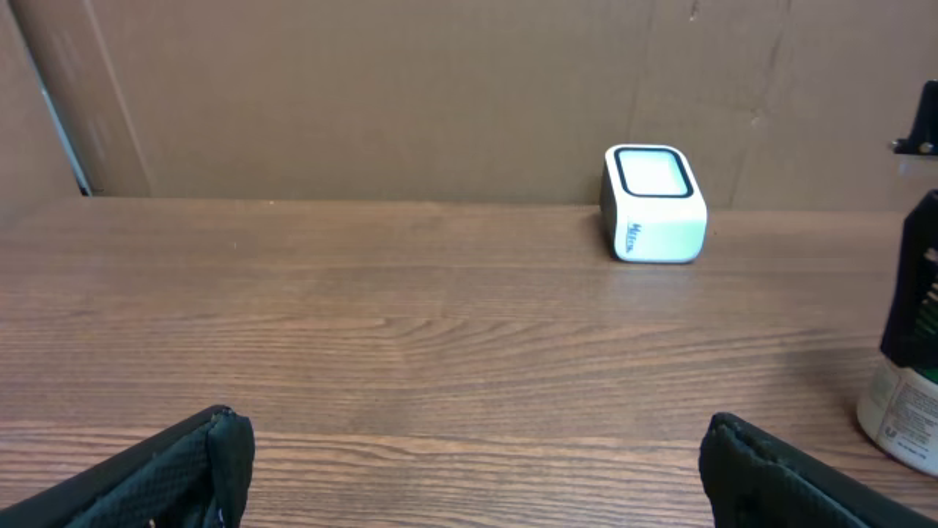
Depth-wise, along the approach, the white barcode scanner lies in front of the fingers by 38 cm.
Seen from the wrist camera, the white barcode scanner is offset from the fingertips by 18 cm right.
